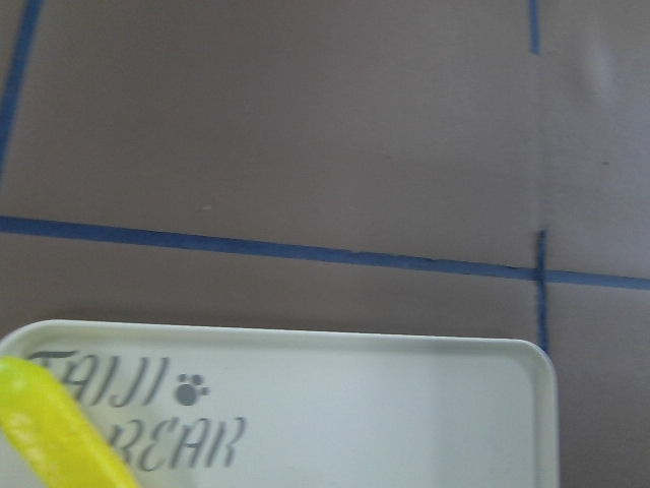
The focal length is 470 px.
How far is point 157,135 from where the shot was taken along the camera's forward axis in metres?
0.319

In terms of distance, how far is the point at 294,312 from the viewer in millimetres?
324

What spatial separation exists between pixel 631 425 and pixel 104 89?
0.485 m

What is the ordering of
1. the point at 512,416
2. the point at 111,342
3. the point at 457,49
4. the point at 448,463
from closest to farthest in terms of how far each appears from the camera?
the point at 111,342, the point at 448,463, the point at 512,416, the point at 457,49

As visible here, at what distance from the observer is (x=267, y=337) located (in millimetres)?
310

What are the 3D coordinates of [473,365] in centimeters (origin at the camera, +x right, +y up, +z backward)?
(11.2, -8.9, -35.6)

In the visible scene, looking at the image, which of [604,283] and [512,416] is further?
[604,283]

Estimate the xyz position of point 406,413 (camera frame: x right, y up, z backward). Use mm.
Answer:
(57, -117, -333)

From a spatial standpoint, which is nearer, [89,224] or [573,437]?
[89,224]

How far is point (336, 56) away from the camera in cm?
37.3

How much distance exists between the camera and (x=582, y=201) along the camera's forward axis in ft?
1.389

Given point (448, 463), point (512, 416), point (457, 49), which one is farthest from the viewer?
point (457, 49)

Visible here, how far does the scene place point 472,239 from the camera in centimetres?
38.0

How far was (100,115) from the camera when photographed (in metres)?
0.310

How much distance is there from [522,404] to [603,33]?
1.237 feet

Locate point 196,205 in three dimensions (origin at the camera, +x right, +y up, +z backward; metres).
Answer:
(-0.087, 0.027, -0.318)

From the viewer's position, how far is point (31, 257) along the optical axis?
28.2 cm

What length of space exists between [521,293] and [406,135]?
158mm

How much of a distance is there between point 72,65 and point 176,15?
3.17 inches

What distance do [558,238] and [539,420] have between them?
15.2 centimetres

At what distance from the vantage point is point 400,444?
12.91 inches

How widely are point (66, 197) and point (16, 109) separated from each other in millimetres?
64

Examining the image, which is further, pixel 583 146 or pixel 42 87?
pixel 583 146
